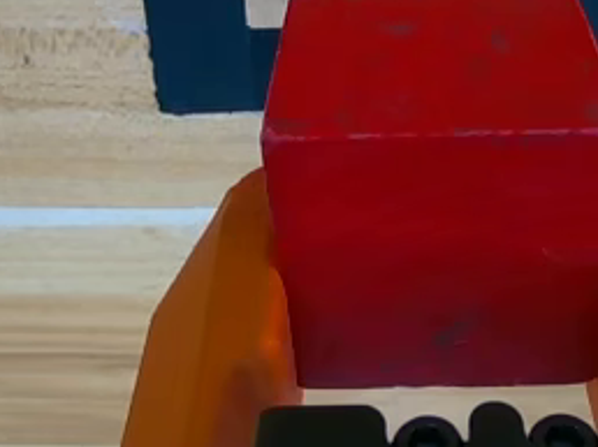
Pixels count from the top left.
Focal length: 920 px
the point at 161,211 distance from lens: 215 millimeters
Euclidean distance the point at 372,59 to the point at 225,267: 31 millimeters
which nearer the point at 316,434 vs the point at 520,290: the point at 316,434
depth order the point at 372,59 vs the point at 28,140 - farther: the point at 28,140
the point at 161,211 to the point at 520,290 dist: 121 millimeters
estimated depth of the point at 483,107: 98 millimeters
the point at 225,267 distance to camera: 112 millimeters
